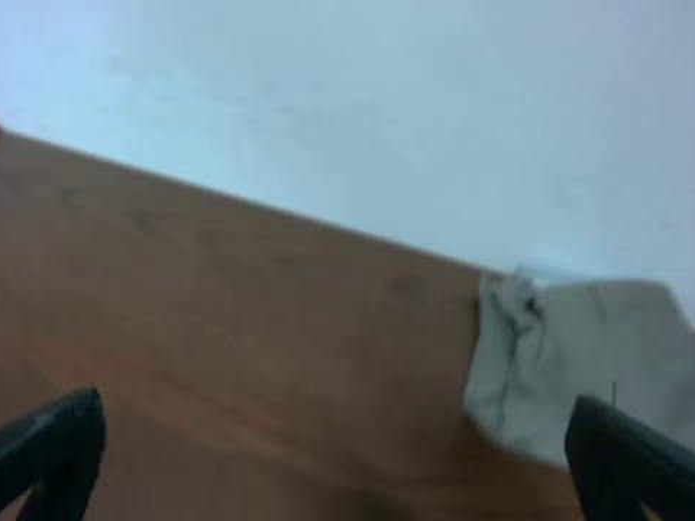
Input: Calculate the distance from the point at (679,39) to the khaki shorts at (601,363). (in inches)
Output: They're about 12.7 in apart.
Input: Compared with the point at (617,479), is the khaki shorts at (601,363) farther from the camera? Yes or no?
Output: yes
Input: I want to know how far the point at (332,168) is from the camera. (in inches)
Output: The camera is 23.7 in from the point at (332,168).
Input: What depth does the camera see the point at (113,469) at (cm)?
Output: 34.6 cm, roughly.
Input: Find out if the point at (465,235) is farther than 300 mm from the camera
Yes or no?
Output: yes
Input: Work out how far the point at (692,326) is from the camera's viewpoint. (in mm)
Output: 614 mm from the camera.
